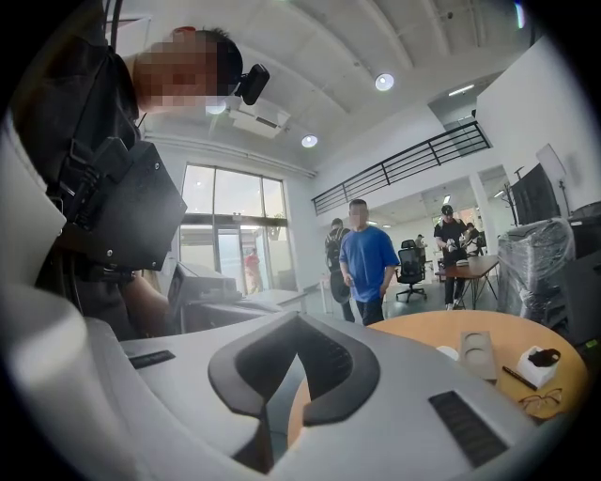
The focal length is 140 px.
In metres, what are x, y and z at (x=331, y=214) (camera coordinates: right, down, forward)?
(1.555, -1.179, 6.743)

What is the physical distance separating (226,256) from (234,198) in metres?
2.375

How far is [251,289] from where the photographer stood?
523.8 cm

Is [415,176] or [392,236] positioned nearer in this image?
[415,176]

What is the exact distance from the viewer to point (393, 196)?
4539 mm

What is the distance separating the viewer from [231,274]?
4.886 m

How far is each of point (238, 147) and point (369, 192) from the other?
574.7cm

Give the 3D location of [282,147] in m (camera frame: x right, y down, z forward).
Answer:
(-0.927, -4.767, 6.562)

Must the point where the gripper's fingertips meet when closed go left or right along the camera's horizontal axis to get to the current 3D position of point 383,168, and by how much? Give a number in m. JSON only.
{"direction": "right", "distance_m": 3.257}

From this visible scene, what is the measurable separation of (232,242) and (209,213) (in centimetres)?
138.4

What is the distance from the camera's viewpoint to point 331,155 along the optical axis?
661.6 cm

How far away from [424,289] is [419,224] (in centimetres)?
620.5

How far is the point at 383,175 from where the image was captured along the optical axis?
15.660 ft

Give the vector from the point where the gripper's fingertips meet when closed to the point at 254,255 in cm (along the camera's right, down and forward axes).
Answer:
(-184.4, 61.5, 552.4)

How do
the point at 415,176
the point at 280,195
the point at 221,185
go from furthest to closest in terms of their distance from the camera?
the point at 280,195 > the point at 221,185 > the point at 415,176

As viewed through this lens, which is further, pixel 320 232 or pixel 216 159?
pixel 320 232

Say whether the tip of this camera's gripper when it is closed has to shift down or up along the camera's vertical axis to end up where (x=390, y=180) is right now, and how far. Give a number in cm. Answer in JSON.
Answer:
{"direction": "up", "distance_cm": 226.2}

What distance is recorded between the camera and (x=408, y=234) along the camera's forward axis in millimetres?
8010

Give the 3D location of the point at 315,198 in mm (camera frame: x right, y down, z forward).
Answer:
(819, -2196, 7538)

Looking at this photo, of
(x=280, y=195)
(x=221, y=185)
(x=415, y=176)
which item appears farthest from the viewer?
(x=280, y=195)

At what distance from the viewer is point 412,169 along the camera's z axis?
397.5 centimetres

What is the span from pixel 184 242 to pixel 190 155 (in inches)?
133.56

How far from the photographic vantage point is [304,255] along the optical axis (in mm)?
6777

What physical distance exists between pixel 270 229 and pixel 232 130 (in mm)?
4747

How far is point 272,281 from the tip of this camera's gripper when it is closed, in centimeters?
615.7

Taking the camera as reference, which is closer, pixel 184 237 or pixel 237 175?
pixel 184 237

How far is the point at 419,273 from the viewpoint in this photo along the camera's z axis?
10.171 ft
